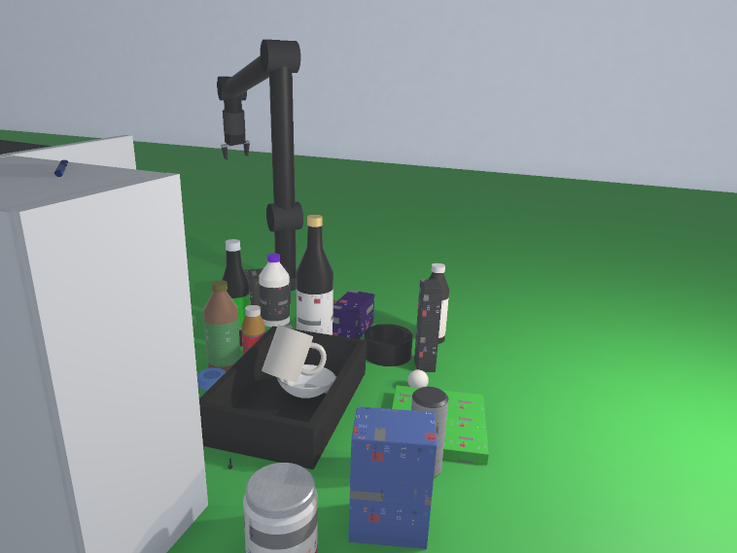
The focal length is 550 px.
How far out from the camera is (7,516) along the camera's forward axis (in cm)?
57.7

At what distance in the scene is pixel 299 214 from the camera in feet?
4.773

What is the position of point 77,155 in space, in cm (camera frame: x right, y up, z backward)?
(-41.9, 17.5, -79.0)

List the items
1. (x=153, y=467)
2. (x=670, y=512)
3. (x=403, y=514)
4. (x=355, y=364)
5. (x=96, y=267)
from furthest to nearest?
(x=355, y=364) > (x=670, y=512) > (x=403, y=514) > (x=153, y=467) > (x=96, y=267)

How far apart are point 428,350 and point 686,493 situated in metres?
0.489

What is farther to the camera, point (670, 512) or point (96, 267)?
point (670, 512)

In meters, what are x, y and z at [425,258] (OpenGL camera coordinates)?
(0.188, 0.061, -1.815)

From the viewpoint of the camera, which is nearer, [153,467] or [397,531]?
[153,467]

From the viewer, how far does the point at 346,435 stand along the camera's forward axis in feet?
3.013

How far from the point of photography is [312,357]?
1.115 meters

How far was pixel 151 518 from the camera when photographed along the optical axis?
646 millimetres

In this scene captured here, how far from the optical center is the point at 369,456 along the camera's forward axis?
0.661 metres

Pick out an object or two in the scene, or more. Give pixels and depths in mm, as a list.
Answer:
- box [392,476]: 669 mm
- mug [291,355]: 938 mm

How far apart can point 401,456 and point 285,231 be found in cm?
90.9

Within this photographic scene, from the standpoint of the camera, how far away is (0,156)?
661 millimetres

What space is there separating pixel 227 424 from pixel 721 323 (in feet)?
4.138

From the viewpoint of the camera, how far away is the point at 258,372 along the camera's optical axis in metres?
1.055

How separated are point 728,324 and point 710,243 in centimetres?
84.1
